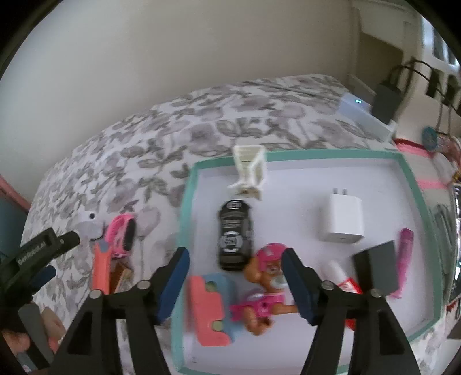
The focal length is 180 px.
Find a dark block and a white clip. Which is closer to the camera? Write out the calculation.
Dark block: at (375, 263), depth ≈ 11.4 cm
White clip: at (248, 158), depth ≈ 17.1 cm
Depths: 11.4 < 17.1
Closer to the camera: dark block
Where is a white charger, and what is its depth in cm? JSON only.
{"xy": [343, 211], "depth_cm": 14.7}
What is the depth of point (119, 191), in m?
0.263
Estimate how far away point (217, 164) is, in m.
0.212
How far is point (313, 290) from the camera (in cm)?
6.8
